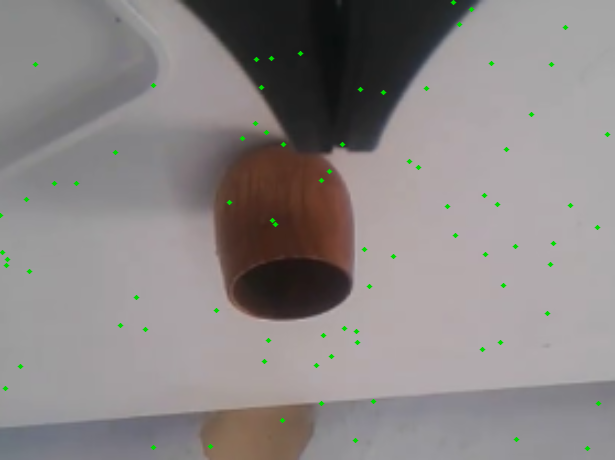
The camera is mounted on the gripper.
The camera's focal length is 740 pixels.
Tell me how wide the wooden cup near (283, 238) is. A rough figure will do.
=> 7 centimeters
